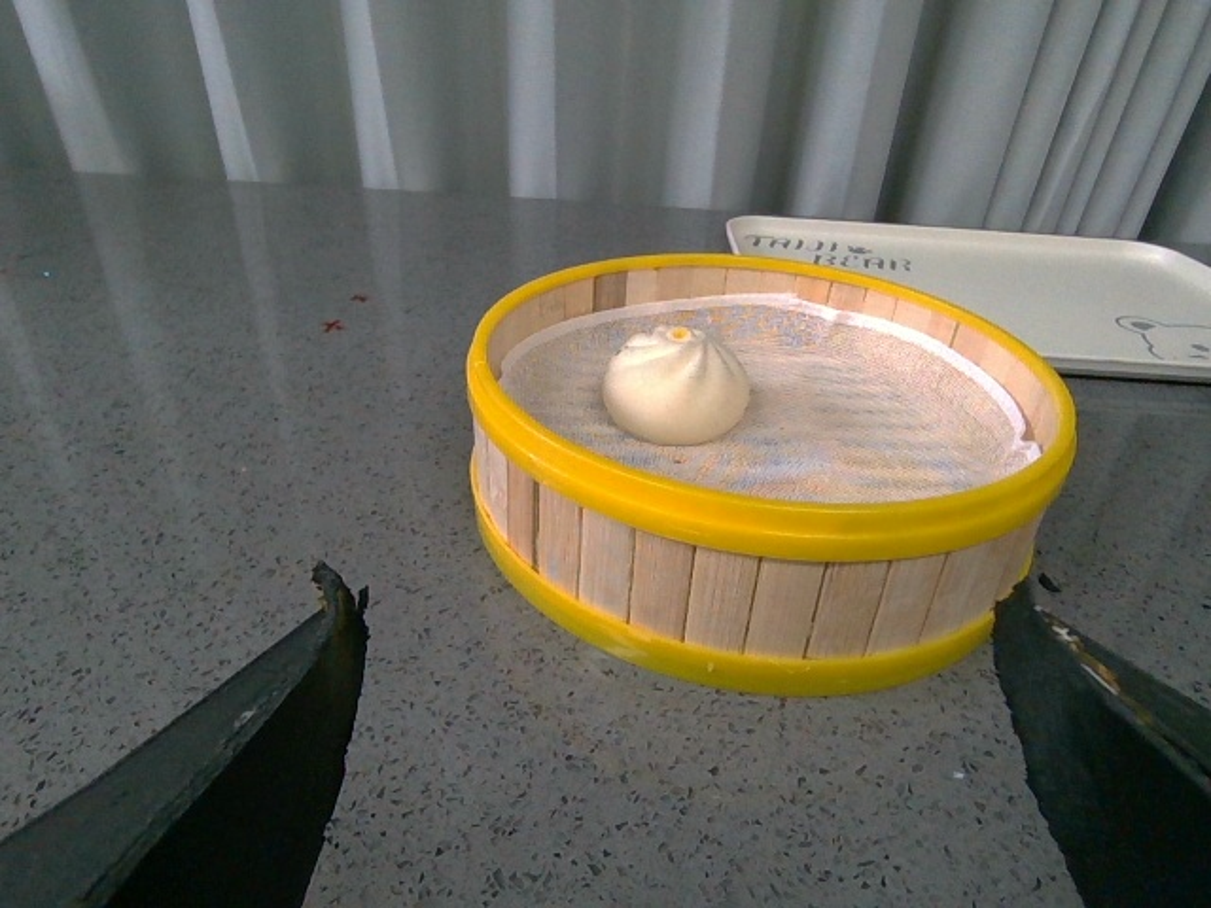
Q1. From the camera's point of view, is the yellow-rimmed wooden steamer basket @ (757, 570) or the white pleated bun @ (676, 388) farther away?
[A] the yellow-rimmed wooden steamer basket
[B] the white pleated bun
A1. [B] the white pleated bun

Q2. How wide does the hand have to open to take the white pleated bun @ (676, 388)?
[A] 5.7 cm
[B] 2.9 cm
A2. [A] 5.7 cm

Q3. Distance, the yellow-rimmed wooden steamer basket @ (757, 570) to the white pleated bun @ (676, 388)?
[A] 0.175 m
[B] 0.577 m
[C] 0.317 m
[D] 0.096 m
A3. [D] 0.096 m

